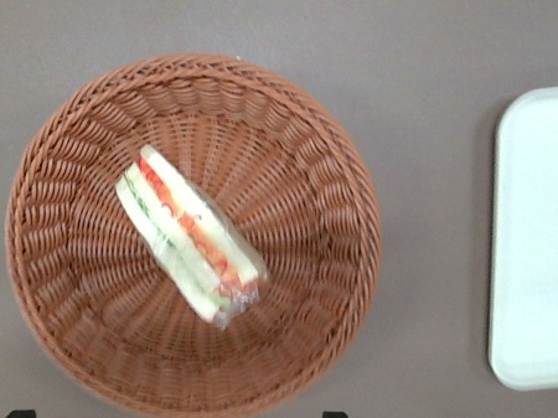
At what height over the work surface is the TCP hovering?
The drop is 275 mm.
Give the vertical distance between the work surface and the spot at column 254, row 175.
Its height is 17 mm.
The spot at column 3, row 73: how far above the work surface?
It's 0 mm up.
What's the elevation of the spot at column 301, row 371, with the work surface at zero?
Its height is 49 mm.
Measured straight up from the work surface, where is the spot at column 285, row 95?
Its height is 56 mm.
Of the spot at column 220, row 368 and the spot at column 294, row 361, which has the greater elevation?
The spot at column 294, row 361 is higher.
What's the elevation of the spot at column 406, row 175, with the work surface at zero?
It's 0 mm up.
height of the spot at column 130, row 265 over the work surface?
Its height is 16 mm.
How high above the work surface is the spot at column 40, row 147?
It's 59 mm up.
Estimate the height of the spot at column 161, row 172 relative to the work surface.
Its height is 58 mm.
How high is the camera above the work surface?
The camera is at 422 mm.
